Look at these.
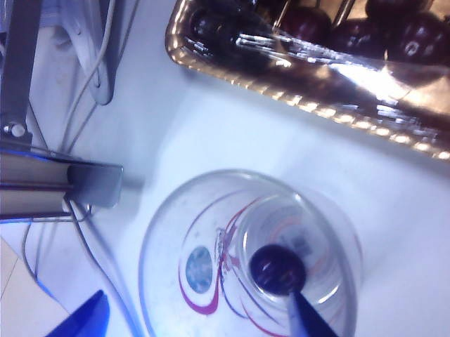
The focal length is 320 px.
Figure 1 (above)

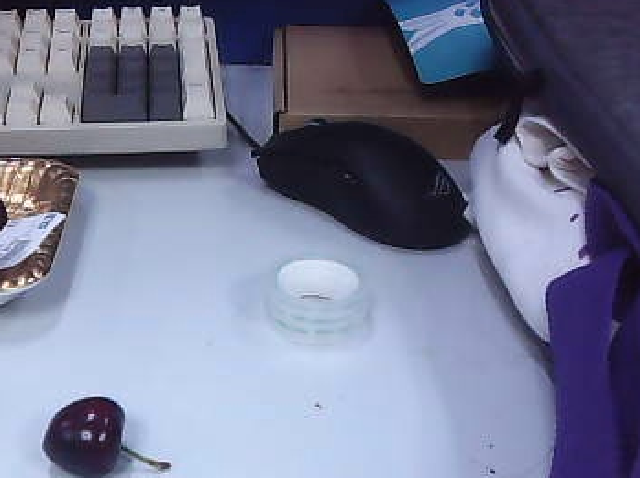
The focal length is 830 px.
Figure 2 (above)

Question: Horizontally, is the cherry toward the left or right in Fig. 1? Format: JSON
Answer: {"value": "right"}

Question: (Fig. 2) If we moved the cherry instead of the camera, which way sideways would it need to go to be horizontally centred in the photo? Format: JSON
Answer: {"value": "right"}

